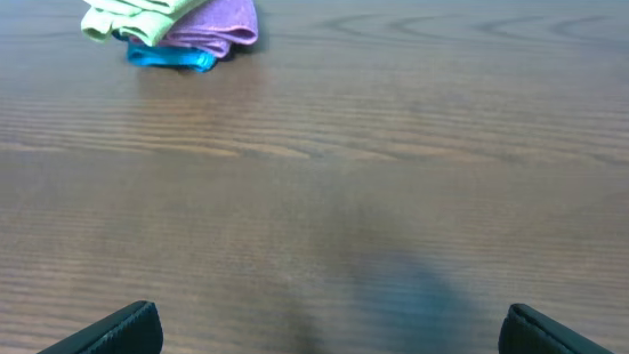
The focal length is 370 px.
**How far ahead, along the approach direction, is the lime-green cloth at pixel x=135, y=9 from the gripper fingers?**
0.304m.

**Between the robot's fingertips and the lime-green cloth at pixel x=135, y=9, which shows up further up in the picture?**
The lime-green cloth at pixel x=135, y=9.

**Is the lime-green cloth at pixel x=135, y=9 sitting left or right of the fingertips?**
Left.

